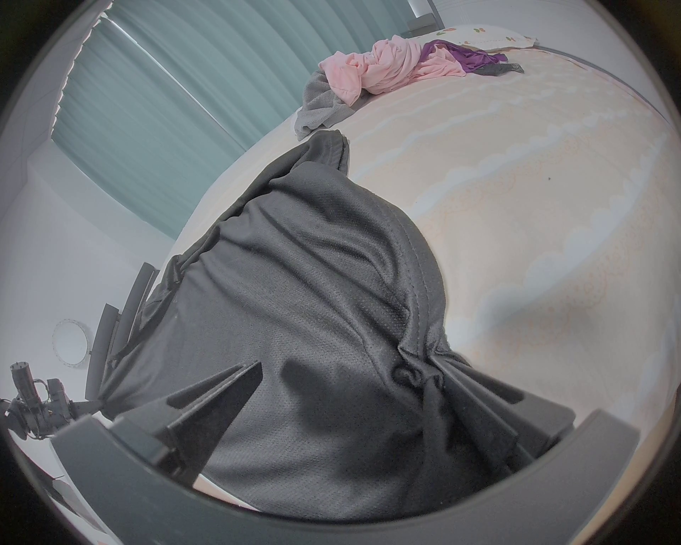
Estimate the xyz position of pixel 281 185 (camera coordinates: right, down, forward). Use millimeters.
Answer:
(-64, -96, 185)

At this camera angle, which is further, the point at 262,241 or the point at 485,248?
the point at 262,241

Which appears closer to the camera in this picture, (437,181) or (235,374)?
(235,374)

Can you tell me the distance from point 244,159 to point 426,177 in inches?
34.62

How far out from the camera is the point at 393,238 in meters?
0.097

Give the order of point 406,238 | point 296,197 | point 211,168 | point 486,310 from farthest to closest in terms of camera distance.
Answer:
point 211,168, point 296,197, point 406,238, point 486,310

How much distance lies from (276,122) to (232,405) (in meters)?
1.706

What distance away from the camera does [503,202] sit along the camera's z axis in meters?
0.079

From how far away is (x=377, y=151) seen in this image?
0.536 feet

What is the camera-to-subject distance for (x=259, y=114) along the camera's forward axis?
1064mm

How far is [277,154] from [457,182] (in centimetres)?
41.1

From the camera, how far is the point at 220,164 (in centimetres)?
132.3

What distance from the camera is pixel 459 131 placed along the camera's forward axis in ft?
0.401

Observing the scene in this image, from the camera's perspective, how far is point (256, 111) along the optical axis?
104.6cm

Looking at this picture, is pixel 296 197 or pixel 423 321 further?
pixel 296 197

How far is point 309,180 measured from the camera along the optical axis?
0.496 ft

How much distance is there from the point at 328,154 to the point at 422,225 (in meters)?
0.159

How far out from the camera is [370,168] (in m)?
0.155

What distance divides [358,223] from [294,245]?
0.050 metres

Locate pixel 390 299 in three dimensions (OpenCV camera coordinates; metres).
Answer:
(0.025, 0.014, 0.091)

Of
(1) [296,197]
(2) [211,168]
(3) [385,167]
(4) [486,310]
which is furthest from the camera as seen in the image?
(2) [211,168]

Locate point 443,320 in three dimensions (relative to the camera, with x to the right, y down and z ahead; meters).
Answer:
(0.046, 0.021, 0.073)
